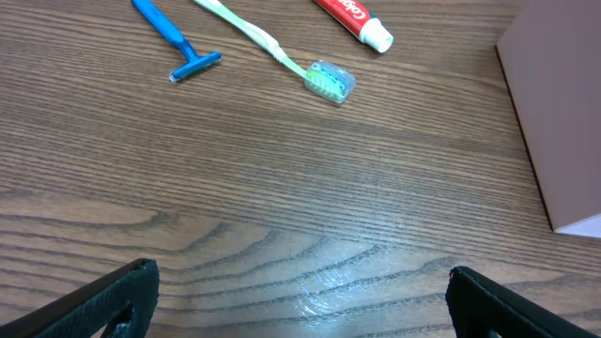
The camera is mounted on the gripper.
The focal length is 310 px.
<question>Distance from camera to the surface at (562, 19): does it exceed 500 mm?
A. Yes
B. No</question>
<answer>B.</answer>
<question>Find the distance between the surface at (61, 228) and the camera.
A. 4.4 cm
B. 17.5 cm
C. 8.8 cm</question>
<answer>B.</answer>
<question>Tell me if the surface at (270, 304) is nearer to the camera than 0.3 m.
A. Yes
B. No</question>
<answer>A.</answer>
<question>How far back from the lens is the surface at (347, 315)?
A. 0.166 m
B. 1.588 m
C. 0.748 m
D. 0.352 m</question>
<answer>A.</answer>
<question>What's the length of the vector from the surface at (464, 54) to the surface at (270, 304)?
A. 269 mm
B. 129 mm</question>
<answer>A.</answer>
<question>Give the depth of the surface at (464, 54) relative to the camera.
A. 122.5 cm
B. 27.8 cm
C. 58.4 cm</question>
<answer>B.</answer>
